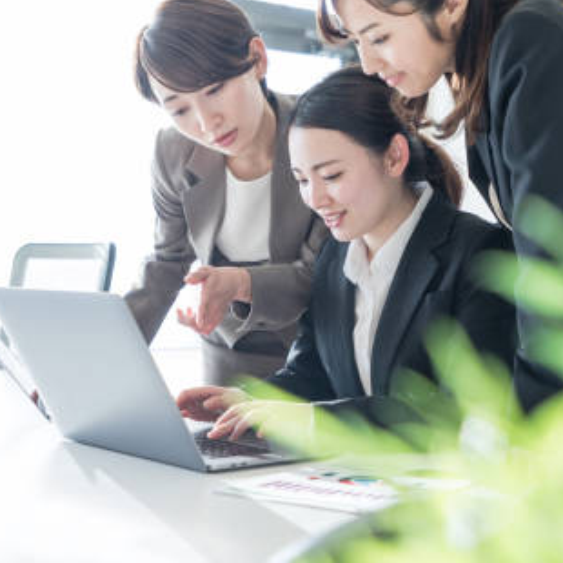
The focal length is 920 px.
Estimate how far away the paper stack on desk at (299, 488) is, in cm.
98.6
